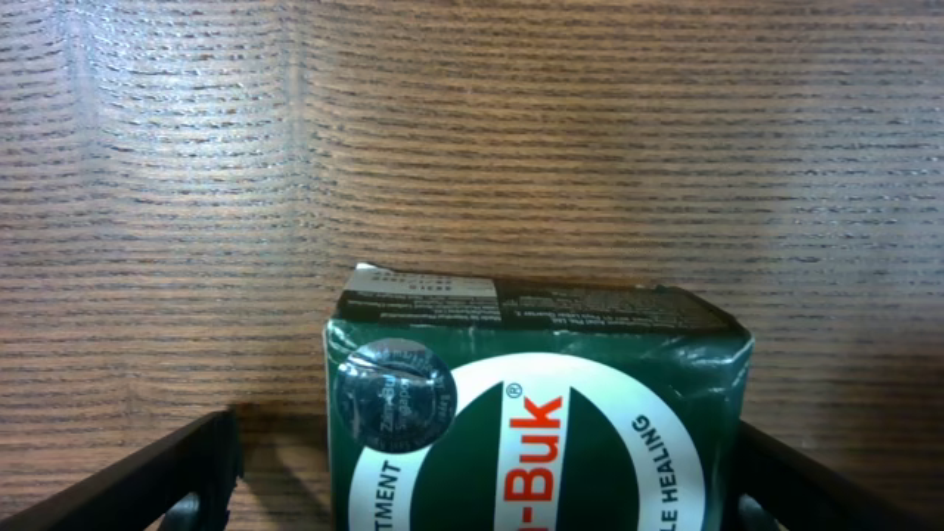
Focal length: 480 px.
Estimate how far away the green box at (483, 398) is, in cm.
7.5
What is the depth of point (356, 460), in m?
0.075
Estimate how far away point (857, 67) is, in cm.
8.8
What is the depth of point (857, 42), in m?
0.087
